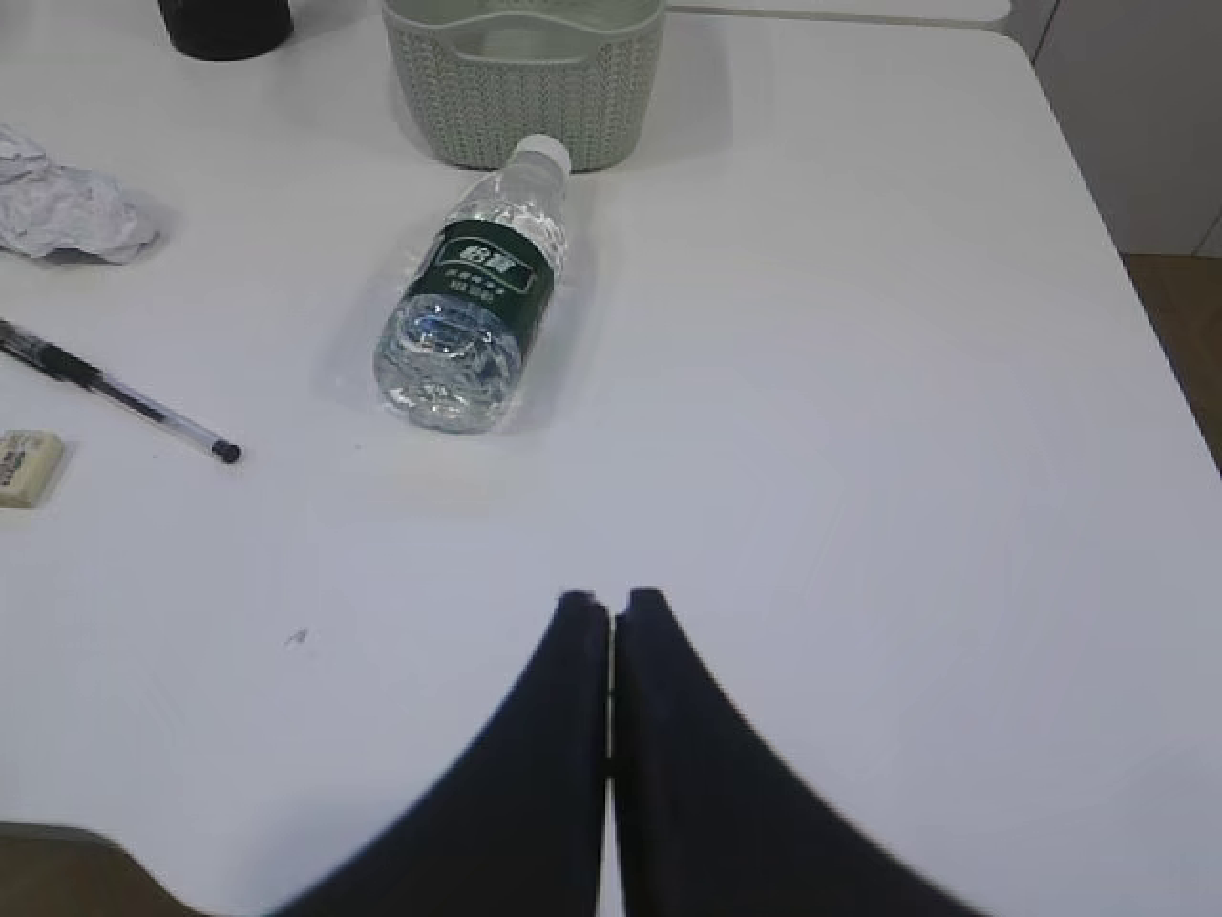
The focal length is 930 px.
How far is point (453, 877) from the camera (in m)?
0.063
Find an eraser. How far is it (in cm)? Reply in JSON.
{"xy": [25, 469], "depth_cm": 38.8}
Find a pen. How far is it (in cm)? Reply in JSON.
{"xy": [117, 396], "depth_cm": 42.5}
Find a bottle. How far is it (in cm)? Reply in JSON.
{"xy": [476, 304], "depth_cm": 39.9}
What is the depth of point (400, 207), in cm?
52.6
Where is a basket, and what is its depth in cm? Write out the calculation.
Pixel: (527, 77)
Opposite edges: (400, 85), (652, 85)
Span in pixels = 652 - 400 = 252 px
Physical span: about 13.9 cm
Distance from the camera = focal length * physical span / span in pixels = 930 * 13.9 / 252 = 51.3 cm
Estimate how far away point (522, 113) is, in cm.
51.1
